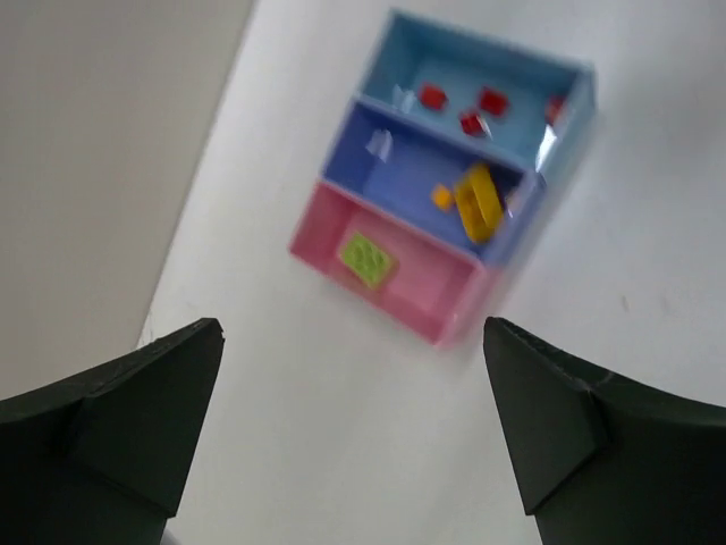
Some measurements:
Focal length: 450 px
Input: Camera distance of point [410, 48]?
Output: 393mm
Input: Can you tell how far point [266, 494] is from the camera?
Output: 509mm
Input: Does the gap between the lens and point [125, 397] exceed 40mm? Write 1 for yes and 0 for no.
Output: 1
Input: How far back from the lens is point [674, 175]?
Output: 327mm
